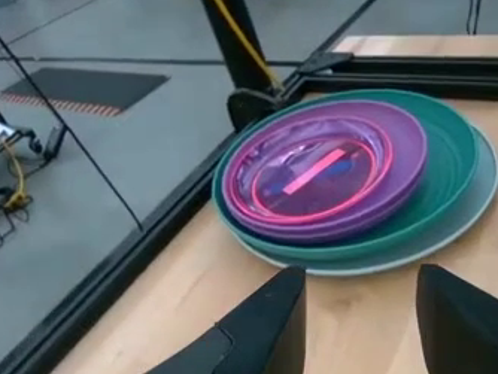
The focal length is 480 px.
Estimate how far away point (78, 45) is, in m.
4.339
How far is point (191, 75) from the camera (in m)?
3.250
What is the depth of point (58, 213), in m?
2.317
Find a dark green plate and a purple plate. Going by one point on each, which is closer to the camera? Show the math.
Dark green plate: at (451, 161), depth ≈ 43.0 cm
Purple plate: at (383, 115), depth ≈ 48.4 cm
Comparison: 43.0 < 48.4
Closer to the camera: dark green plate
